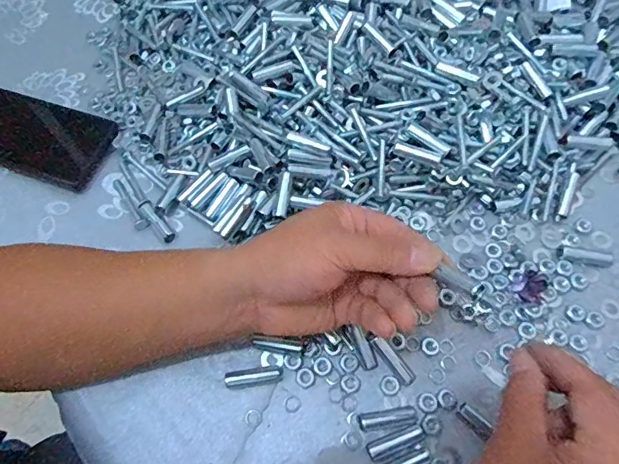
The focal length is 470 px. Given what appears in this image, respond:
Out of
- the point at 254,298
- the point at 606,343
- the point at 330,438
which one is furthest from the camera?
the point at 606,343

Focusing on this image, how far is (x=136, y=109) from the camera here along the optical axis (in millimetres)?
445

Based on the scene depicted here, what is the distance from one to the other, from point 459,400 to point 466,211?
15.3cm

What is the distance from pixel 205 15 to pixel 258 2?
0.06 m

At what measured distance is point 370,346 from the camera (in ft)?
1.19

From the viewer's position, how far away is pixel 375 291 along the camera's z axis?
31.3cm

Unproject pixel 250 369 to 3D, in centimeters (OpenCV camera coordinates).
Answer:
(-4.3, 10.1, 35.1)

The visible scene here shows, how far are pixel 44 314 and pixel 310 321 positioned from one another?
16.9cm

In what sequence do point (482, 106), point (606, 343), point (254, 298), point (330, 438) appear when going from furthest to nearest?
point (482, 106) > point (606, 343) > point (330, 438) > point (254, 298)

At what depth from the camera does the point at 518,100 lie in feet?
1.38

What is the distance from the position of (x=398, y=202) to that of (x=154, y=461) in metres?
0.27

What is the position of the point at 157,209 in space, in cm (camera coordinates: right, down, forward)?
(-13.0, -1.9, 39.7)

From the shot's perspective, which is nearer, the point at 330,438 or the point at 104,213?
the point at 330,438

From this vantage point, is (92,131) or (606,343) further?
(92,131)

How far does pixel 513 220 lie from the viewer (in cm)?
41.4

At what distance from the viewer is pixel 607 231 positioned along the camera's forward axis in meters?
0.41

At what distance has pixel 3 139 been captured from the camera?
427mm

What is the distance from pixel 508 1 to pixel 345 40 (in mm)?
186

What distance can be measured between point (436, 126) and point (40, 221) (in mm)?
356

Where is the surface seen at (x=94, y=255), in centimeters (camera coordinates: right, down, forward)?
(-14.8, 1.6, 31.9)

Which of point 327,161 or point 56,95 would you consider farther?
point 56,95

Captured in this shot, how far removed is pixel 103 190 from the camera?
410 mm

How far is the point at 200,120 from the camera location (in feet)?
1.39
